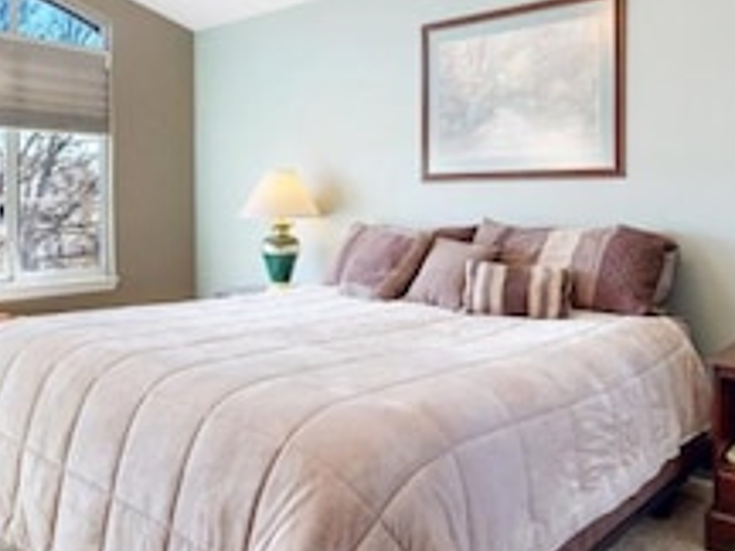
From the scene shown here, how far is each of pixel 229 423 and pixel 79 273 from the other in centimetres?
360

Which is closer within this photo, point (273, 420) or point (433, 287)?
point (273, 420)

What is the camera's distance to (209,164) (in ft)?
17.6

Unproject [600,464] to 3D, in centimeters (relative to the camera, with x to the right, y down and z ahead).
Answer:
(67, 53, 224)

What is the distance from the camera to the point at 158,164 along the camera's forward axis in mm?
5243

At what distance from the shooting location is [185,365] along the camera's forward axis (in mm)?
2112

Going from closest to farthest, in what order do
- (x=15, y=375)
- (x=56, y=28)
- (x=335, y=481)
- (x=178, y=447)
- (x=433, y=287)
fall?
(x=335, y=481), (x=178, y=447), (x=15, y=375), (x=433, y=287), (x=56, y=28)

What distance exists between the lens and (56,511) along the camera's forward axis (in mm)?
2183

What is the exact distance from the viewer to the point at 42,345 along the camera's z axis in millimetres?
2476

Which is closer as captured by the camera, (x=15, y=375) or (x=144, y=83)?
(x=15, y=375)

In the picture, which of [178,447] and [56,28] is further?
[56,28]

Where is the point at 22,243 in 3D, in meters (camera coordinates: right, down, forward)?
(-2.13, -0.23, 4.74)

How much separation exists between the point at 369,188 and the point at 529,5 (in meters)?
1.40

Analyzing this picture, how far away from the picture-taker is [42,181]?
4797mm

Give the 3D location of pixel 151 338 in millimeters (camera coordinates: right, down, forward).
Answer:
(-682, 183, 2460)

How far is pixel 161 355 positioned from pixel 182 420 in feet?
1.33

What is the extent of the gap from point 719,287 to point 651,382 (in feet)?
2.53

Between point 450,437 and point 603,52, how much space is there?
89.5 inches

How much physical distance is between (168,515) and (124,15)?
13.2 feet

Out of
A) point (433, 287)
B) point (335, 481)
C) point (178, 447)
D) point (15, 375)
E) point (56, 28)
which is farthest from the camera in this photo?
point (56, 28)

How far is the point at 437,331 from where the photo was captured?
273 cm

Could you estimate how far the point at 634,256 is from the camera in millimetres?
3066

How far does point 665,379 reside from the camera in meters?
2.71
